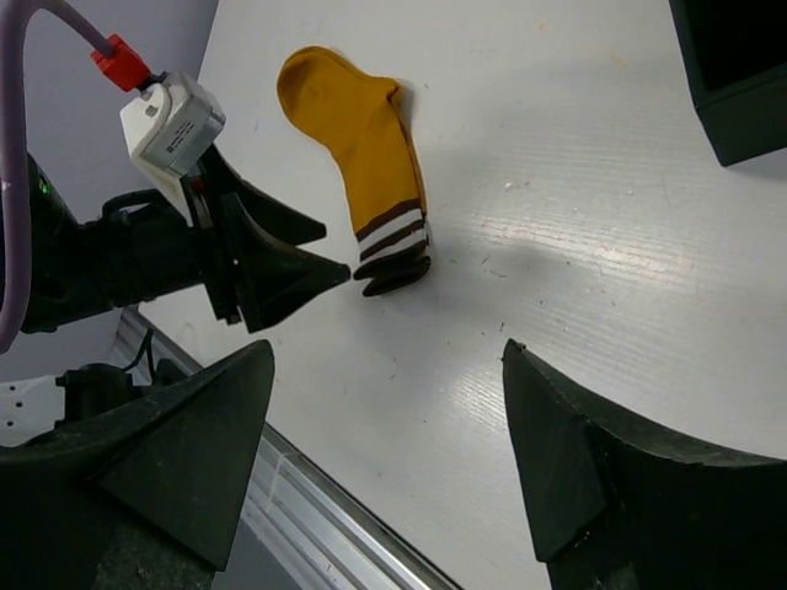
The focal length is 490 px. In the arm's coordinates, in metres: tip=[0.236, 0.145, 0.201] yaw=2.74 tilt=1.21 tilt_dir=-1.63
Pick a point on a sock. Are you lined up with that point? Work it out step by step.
Sock: at (348, 110)
Spot straight below the gripper: (612, 372)
Error right in the image ≈ -0.227 m
Error up in the image ≈ 0.261 m
Image right, in the arm's axes = (cos(yaw), sin(yaw)) = (cos(2.74), sin(2.74)) = (-0.920, 0.391)
Image up, in the arm's axes = (-sin(yaw), cos(yaw)) = (-0.391, -0.920)
Move = error right × image right + error up × image up = -0.227 × (-0.920, 0.391) + 0.261 × (-0.391, -0.920) = (0.107, -0.329) m
Target = tip + move = (0.236, 0.145) + (0.107, -0.329) = (0.343, -0.184) m
Length of the move = √(0.107² + (-0.329)²) = 0.346 m
Lined up (within 0.02 m)? 0.346 ≥ 0.02, so no
